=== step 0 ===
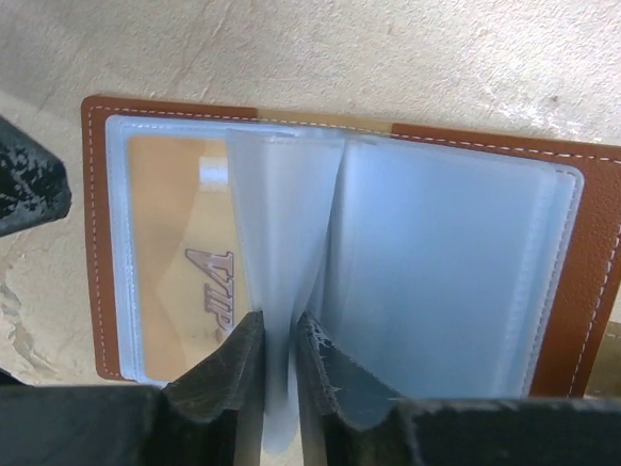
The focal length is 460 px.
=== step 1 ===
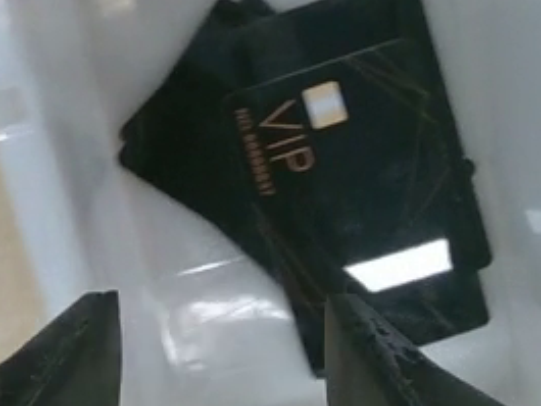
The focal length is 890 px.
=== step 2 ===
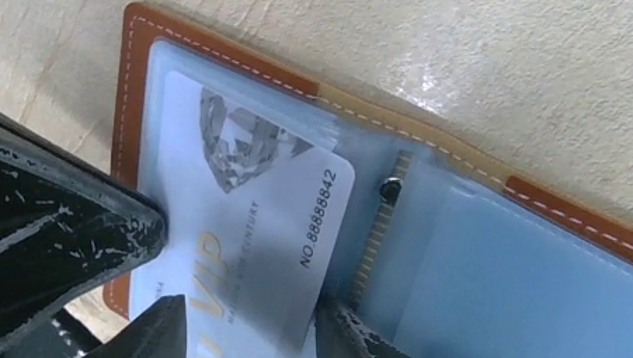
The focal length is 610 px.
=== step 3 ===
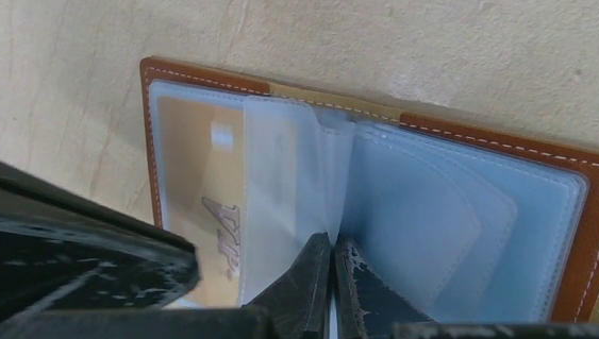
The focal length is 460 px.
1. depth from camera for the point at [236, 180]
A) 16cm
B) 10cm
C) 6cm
A
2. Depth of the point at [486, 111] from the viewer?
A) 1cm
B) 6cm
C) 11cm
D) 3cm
C
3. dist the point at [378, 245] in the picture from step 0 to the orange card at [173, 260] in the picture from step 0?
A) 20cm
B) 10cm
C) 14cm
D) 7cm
D
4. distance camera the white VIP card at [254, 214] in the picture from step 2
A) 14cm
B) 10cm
A
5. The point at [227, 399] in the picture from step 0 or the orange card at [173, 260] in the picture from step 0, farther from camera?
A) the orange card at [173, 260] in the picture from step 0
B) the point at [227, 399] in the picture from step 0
A
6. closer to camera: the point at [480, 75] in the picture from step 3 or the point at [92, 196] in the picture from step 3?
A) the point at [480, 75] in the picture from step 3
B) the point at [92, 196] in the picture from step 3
A
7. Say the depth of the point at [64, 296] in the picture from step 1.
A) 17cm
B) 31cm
A
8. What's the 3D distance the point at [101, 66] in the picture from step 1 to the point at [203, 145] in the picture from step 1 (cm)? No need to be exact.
3cm
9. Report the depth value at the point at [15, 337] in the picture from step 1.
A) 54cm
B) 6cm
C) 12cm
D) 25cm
D
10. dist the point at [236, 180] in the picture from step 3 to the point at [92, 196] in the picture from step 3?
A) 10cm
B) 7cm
A
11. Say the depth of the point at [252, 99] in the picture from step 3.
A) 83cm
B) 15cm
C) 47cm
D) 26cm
B
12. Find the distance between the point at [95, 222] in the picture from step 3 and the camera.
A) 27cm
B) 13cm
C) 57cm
B
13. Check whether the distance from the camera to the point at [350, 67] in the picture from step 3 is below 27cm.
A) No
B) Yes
B
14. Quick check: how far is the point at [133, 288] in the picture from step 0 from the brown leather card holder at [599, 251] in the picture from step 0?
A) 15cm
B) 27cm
A
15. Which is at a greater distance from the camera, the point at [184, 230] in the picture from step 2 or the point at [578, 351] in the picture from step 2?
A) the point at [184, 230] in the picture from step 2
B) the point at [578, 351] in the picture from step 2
A
